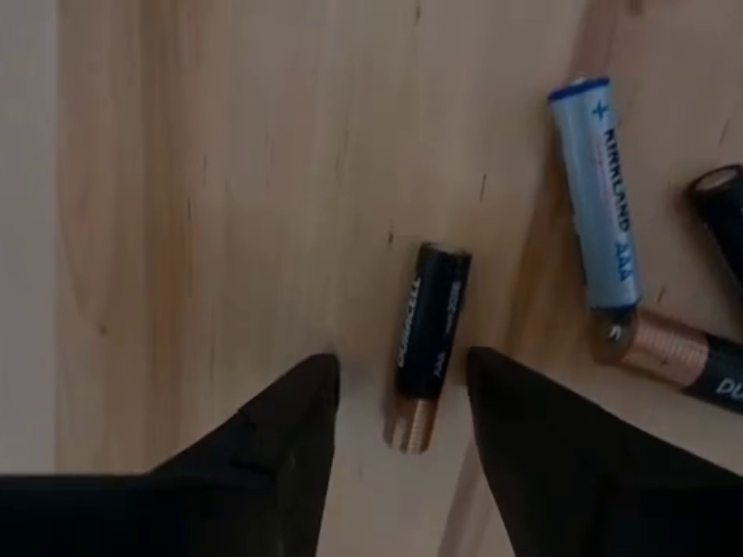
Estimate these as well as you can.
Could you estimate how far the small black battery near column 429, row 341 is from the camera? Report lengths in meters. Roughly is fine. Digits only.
0.10

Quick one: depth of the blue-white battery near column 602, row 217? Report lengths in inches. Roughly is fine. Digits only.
4

